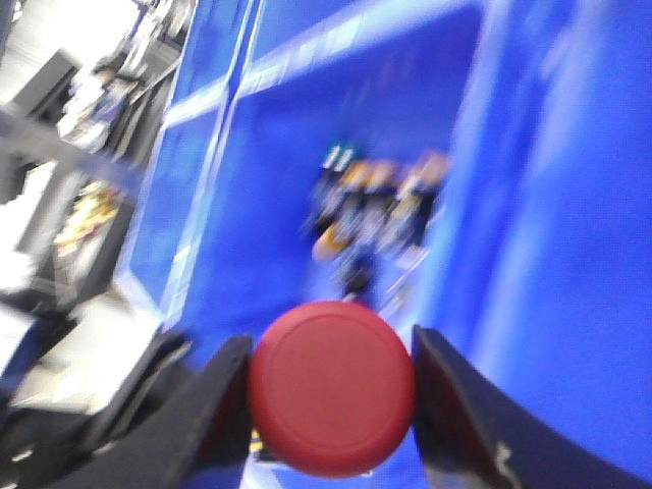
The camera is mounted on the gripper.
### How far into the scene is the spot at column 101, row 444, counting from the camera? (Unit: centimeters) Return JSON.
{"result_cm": 20.9}

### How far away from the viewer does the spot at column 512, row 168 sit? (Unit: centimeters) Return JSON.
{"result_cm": 25.4}

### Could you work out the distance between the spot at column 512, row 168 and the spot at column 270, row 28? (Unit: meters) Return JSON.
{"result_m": 0.457}

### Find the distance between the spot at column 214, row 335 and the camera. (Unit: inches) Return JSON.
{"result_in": 24.9}

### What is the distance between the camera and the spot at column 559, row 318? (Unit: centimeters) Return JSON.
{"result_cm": 20.6}

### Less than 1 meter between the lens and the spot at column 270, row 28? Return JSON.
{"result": true}

